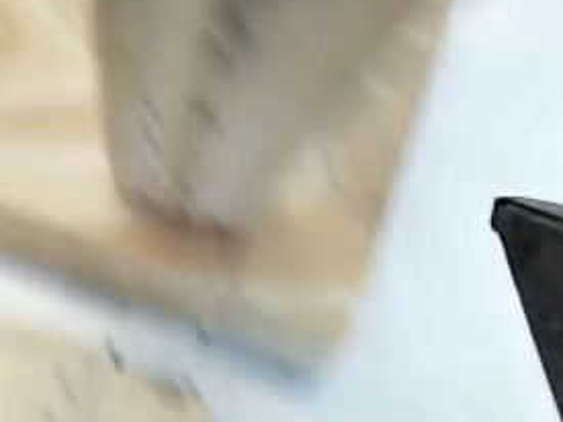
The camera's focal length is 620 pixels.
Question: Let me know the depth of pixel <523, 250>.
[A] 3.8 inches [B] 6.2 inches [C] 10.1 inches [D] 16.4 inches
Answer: [A]

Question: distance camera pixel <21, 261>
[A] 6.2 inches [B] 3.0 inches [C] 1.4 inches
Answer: [A]

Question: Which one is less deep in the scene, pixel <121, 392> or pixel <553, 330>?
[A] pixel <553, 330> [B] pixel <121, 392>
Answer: [A]

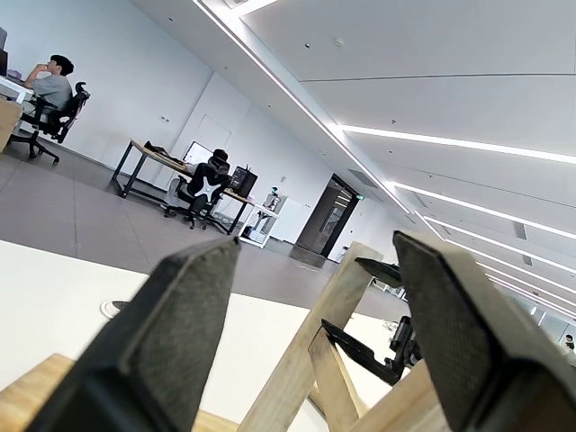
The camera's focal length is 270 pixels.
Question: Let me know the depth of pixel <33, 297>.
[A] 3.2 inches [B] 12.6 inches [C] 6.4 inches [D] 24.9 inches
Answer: [B]

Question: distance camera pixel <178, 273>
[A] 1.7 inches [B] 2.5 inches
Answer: [B]

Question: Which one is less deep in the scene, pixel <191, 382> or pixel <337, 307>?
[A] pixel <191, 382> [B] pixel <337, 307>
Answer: [A]

